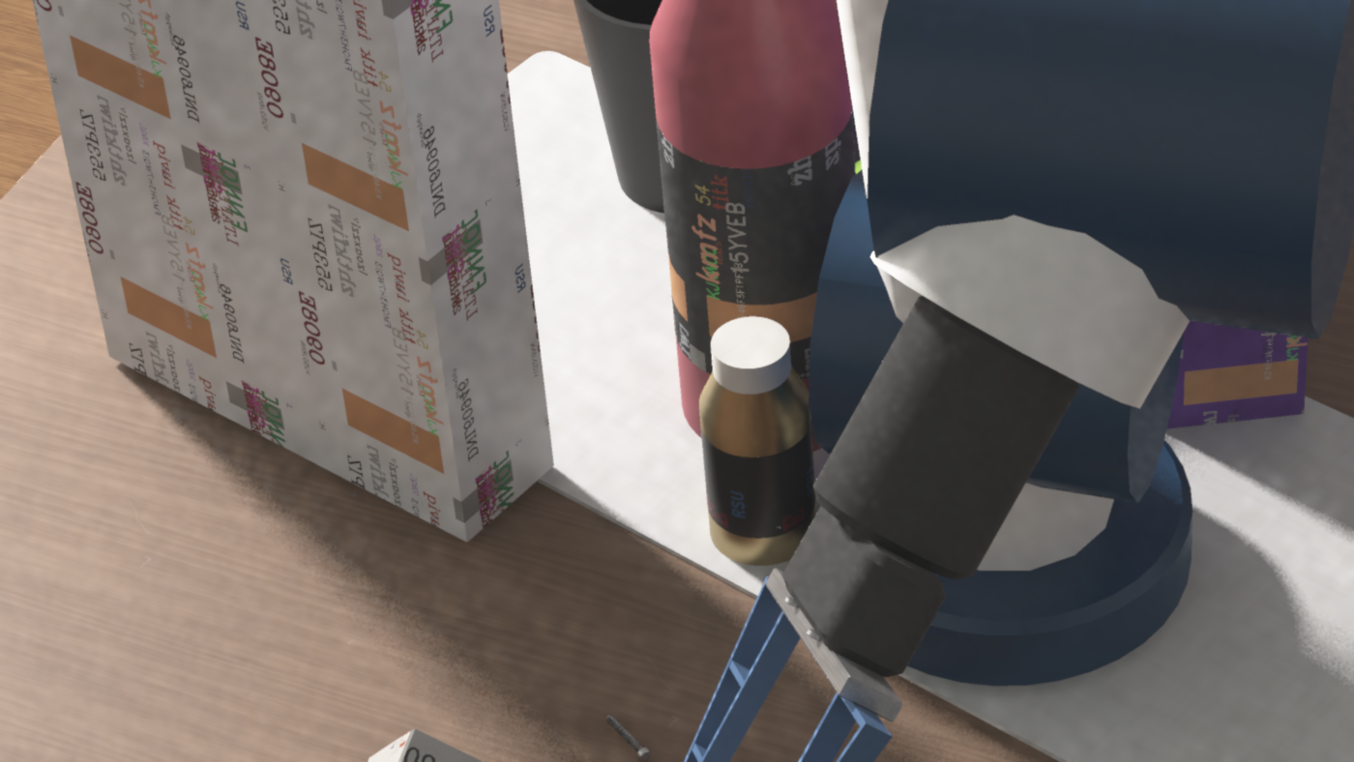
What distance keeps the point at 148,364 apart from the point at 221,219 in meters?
0.12

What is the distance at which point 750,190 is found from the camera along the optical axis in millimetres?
1490

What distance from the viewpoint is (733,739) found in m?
1.12

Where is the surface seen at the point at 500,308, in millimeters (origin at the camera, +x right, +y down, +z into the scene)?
(-68, -28, 1512)

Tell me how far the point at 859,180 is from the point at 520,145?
1.114ft

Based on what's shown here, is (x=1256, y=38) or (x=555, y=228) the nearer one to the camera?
(x=1256, y=38)

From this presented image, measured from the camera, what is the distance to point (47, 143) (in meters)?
3.33

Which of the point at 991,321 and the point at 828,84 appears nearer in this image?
the point at 991,321

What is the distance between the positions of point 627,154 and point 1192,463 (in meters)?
0.29

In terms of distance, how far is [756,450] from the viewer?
1.50 meters

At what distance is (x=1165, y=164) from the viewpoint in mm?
1005

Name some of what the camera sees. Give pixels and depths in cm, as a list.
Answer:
- bolt (630, 739): 147.0 cm

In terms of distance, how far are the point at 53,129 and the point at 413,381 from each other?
6.207 ft

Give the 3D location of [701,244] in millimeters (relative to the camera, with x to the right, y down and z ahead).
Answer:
(10, -53, 1517)

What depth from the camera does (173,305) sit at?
1598mm

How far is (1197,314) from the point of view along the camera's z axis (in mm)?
1047

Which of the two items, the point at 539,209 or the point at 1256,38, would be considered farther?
the point at 539,209

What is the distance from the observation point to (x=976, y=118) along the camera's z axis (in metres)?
1.02
